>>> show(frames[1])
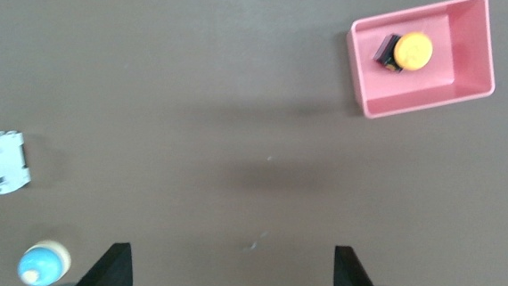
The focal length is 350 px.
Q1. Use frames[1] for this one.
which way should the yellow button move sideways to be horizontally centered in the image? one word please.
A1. Left.

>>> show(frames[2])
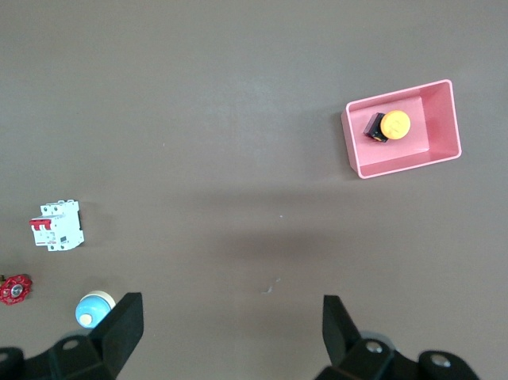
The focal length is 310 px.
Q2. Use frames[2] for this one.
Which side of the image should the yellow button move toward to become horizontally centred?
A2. Left.

